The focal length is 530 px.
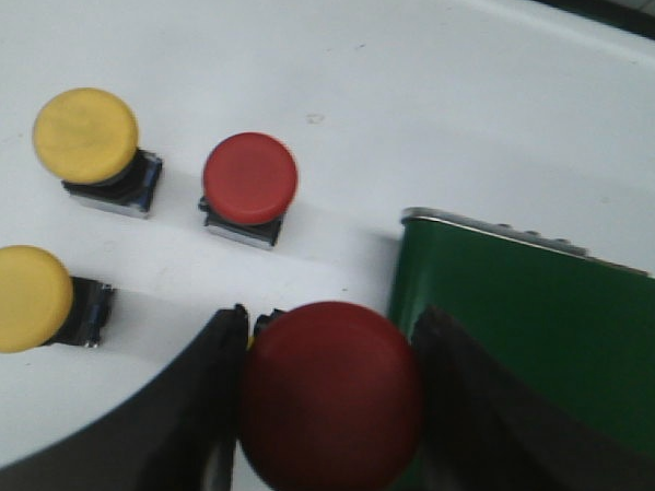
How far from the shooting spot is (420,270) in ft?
0.732

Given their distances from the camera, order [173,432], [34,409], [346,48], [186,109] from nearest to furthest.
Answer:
1. [173,432]
2. [34,409]
3. [186,109]
4. [346,48]

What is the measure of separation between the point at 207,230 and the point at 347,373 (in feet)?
0.616

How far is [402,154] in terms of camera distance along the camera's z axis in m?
0.304

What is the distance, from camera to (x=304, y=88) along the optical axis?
302mm

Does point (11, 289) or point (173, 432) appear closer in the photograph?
point (173, 432)

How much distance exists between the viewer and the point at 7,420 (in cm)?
25.1

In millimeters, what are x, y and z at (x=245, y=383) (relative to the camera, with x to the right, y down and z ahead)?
(-17, 28, 111)

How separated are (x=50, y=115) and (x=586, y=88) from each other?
29.8 centimetres

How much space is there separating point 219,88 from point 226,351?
0.220 metres

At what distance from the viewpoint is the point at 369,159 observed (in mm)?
301

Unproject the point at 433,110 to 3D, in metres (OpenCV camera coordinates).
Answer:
(0.062, -0.079, 0.312)

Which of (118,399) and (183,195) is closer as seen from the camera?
(118,399)

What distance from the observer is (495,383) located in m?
0.091

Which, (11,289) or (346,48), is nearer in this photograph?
(11,289)

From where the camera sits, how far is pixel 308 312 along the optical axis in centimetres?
11.6

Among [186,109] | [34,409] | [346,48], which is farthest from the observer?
[346,48]

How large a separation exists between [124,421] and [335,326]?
0.046m

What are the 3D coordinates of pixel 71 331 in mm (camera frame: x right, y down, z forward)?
(-105, 35, 225)

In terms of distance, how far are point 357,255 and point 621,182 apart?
0.559 ft

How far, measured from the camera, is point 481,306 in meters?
0.223

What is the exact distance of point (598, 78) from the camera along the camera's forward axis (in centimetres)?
33.3

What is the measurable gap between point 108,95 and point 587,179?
26.6 cm
